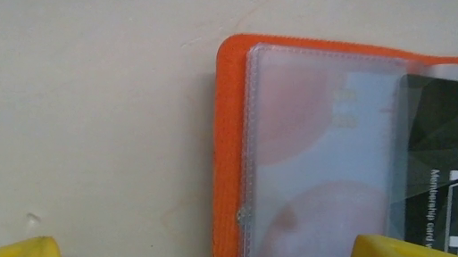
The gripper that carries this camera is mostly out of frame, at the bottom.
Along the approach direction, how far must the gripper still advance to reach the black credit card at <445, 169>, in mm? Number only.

21

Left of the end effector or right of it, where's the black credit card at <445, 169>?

right

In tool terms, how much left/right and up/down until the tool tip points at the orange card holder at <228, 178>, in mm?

right by 6 / up by 16

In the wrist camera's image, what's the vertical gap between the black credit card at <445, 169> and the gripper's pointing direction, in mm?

up by 14

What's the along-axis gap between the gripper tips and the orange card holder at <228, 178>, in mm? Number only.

12

